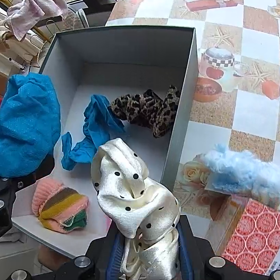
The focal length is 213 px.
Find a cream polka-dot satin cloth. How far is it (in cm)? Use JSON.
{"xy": [137, 192], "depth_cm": 9.6}
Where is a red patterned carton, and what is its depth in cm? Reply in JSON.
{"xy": [268, 237], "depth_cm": 11.8}
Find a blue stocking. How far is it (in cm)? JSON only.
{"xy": [92, 134], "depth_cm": 28.3}
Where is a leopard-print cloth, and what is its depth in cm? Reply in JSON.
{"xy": [148, 110], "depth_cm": 24.5}
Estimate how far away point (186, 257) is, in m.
0.08
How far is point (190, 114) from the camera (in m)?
0.29
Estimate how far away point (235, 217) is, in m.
0.14
